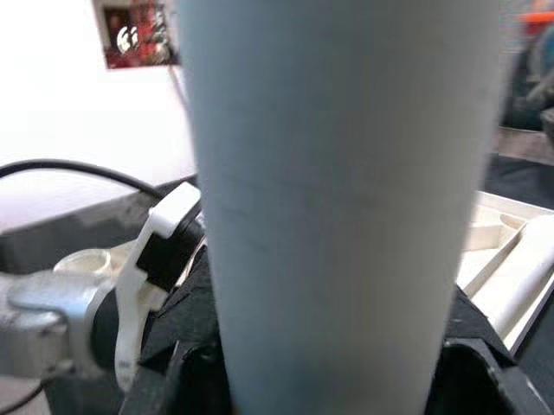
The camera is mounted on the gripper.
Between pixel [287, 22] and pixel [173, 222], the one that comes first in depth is pixel [287, 22].
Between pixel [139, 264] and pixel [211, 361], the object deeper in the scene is pixel [139, 264].
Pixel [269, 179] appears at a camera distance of 2.0 inches.
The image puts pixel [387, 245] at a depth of 2.0 inches.
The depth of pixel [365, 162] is 1.8 inches.
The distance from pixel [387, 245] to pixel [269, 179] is 0.8 inches.
